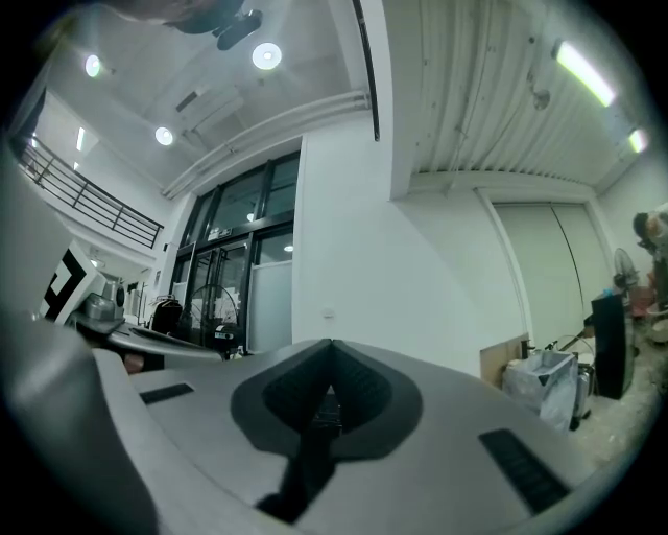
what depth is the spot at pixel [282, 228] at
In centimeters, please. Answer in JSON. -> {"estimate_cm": 229.1}
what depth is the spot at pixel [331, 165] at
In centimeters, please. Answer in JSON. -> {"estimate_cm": 203.7}
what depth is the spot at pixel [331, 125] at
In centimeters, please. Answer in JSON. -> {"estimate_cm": 248.0}
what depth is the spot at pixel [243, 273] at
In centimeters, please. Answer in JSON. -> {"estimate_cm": 211.6}
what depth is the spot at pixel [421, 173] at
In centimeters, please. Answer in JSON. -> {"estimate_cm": 152.0}
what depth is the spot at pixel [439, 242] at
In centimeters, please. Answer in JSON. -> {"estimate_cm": 134.1}
